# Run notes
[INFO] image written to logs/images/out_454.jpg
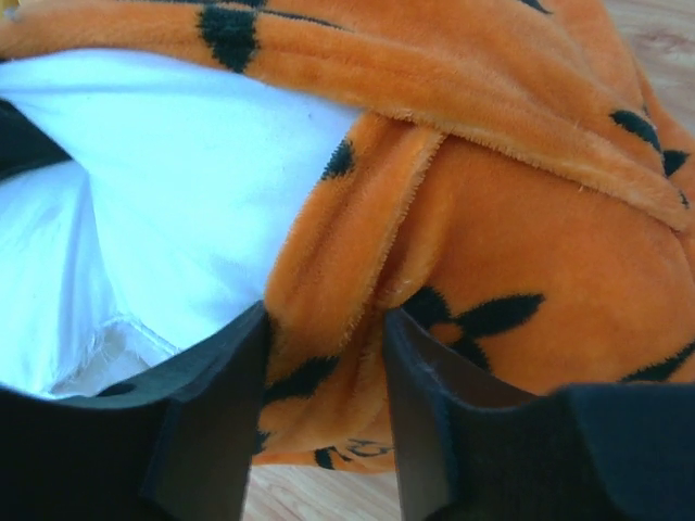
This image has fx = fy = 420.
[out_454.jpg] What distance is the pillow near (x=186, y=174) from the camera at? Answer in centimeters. about 13.5 cm
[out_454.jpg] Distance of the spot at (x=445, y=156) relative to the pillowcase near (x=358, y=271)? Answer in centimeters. about 4.7 cm
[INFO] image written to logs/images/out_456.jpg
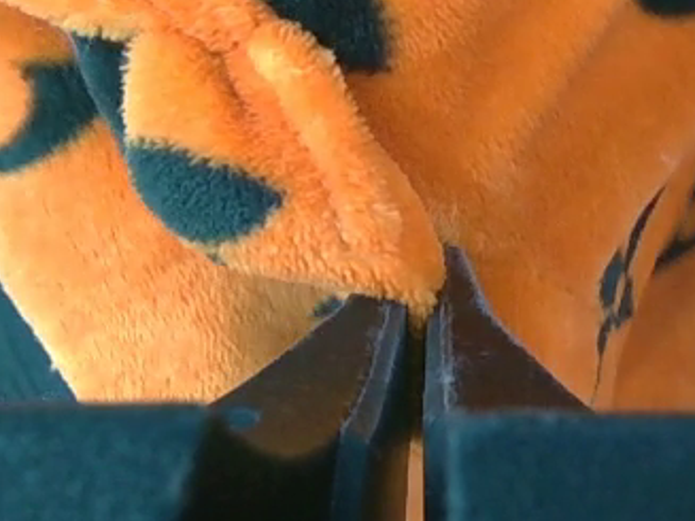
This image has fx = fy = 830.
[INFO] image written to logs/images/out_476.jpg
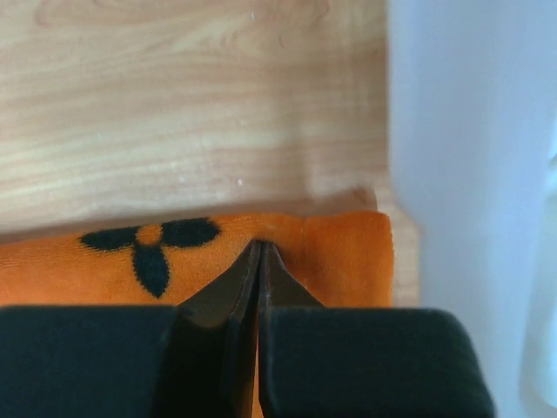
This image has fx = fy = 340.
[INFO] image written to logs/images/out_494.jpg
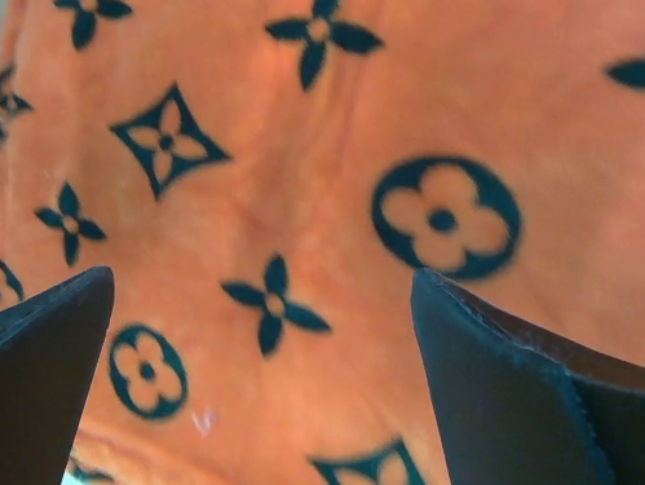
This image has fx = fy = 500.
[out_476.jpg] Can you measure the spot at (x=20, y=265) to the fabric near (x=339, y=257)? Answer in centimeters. about 14.4 cm
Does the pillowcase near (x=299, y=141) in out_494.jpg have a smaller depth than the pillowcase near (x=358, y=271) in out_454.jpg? no
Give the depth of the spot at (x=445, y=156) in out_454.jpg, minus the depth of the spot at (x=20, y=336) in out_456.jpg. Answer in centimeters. -30.8 cm
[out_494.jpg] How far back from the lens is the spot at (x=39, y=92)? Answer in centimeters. about 30.2 cm
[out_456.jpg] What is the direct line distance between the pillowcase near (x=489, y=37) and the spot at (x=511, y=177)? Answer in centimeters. about 2.6 cm
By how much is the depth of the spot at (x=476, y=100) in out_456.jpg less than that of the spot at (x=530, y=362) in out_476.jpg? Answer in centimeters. 3.4 cm
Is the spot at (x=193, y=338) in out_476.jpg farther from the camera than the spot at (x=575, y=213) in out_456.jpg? no
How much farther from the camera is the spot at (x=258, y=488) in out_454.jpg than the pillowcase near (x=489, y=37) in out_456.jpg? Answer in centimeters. 20.4 cm
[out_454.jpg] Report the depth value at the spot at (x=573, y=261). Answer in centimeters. about 14.5 cm
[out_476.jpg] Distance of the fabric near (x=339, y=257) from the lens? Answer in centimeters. about 14.2 cm
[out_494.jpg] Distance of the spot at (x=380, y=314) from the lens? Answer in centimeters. about 23.6 cm
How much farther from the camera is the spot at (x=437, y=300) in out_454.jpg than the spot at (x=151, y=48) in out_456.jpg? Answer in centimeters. 2.7 cm
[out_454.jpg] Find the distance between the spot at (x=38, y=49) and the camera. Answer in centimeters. about 13.1 cm
